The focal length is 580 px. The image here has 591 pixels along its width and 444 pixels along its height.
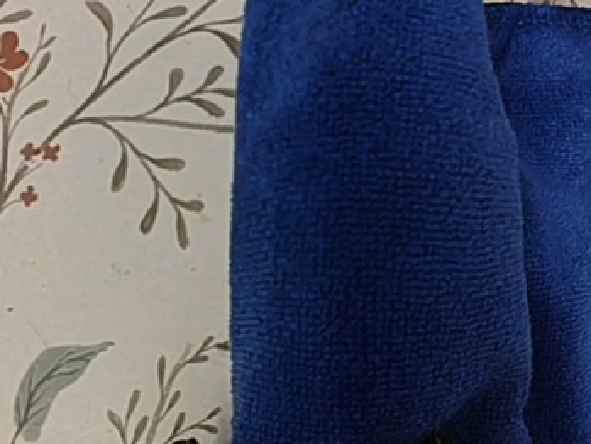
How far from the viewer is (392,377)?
0.082 meters

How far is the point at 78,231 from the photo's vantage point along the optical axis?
120 millimetres

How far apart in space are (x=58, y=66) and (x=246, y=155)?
0.061 meters

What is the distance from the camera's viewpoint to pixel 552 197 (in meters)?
0.130

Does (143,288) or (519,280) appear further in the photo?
(143,288)

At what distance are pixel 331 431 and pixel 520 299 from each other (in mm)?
40

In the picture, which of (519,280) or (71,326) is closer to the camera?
(519,280)

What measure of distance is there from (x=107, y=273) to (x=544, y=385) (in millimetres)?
100

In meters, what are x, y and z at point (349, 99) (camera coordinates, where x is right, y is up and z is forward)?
(0.008, 0.018, 0.085)

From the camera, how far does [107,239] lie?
12.1 cm

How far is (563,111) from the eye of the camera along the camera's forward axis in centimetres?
13.6

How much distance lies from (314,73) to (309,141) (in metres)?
0.011

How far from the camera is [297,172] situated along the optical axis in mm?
87

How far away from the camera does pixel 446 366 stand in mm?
83

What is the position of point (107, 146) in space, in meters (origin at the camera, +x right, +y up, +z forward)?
(-0.042, 0.017, 0.125)

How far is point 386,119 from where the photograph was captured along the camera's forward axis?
84 millimetres

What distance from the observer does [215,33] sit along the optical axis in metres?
0.136

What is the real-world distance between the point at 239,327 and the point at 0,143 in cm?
7.3

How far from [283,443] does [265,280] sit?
0.026 metres

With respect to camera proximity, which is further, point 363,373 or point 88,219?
point 88,219

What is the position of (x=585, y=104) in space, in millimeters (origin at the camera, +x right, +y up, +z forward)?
(77, 30, 137)
